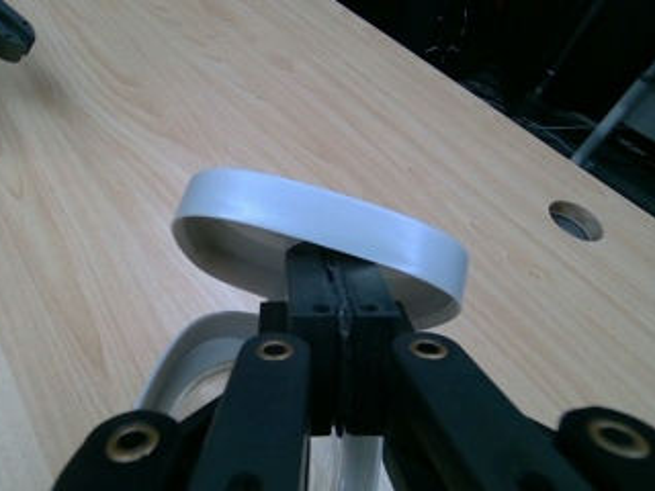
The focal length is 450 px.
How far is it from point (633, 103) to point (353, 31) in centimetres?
128.2

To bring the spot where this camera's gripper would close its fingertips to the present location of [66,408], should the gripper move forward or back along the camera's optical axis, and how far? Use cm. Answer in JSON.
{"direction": "forward", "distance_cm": 10.2}

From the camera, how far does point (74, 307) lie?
0.249 m

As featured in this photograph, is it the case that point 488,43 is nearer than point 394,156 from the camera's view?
No

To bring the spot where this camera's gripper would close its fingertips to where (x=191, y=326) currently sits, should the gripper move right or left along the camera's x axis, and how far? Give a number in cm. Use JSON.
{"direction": "left", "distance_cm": 4.5}

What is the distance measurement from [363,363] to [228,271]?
0.312 feet

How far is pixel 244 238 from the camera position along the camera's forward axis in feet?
0.507

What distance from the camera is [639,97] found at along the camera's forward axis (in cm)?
144.9

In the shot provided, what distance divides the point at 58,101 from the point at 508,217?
0.401 metres

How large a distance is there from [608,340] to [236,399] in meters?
0.353

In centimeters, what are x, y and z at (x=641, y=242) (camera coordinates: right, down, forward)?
(28.0, -0.3, 42.3)

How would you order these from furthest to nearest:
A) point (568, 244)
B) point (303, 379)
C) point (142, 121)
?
point (568, 244), point (142, 121), point (303, 379)

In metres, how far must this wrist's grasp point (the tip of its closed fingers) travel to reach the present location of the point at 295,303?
0.032

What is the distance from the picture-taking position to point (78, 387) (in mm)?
222

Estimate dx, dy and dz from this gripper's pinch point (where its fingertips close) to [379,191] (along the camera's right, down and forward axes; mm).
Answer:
(45, -52, 271)

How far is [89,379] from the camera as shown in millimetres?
226

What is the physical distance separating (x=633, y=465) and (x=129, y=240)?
29.0 cm

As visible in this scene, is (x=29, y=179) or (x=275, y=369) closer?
(x=275, y=369)

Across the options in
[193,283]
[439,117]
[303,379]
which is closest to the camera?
[303,379]

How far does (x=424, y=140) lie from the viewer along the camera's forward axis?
1.479 ft

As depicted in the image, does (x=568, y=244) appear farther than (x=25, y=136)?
Yes

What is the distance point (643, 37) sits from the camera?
164.0cm

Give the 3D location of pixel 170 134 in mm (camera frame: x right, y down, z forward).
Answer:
(-133, -95, 367)

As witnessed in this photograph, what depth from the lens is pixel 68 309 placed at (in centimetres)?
24.7

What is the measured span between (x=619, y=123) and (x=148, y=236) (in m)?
1.686

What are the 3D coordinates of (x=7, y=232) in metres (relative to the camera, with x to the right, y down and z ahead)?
(-0.207, -0.009, 0.269)

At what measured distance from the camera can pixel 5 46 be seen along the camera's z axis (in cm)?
28.5
